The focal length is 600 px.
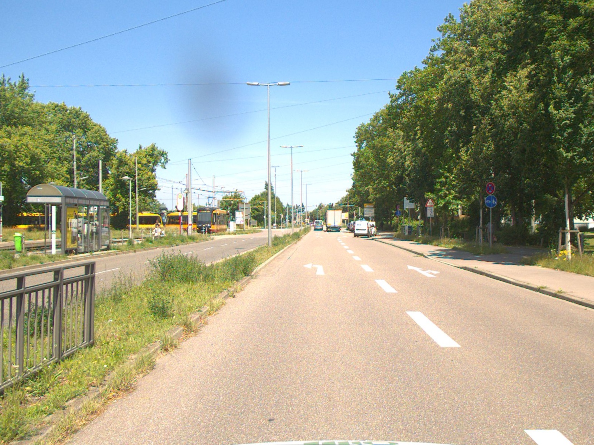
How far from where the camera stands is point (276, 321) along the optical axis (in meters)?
9.38

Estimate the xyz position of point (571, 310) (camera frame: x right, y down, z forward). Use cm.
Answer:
(501, 153, 1078)

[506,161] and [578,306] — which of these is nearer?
[578,306]

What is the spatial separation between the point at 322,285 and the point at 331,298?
8.53 ft

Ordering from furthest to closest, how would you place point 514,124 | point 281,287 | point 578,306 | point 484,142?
point 484,142 > point 514,124 > point 281,287 > point 578,306

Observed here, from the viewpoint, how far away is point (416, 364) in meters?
6.66

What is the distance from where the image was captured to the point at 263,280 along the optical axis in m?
15.8

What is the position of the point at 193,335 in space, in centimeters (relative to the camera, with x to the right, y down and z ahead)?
(-139, 145, 811)

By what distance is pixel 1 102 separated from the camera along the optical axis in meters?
80.8

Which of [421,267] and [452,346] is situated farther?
[421,267]

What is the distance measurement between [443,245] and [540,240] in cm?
582

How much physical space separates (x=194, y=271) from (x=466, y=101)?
3056cm

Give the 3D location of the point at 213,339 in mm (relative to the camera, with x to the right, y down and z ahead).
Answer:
(-1098, 1474, 7947)

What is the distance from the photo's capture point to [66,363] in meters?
5.80

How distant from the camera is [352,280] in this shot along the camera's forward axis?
16.2m

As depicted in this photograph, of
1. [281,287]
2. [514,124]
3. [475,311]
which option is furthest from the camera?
[514,124]

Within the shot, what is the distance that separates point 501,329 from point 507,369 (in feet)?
7.85

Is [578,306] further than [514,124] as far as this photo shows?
No

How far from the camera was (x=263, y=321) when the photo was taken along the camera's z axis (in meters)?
9.33

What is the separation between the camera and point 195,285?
13275 millimetres

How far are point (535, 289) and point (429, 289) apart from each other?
261 cm

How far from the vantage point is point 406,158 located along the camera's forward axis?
212 ft

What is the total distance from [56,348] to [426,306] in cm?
707
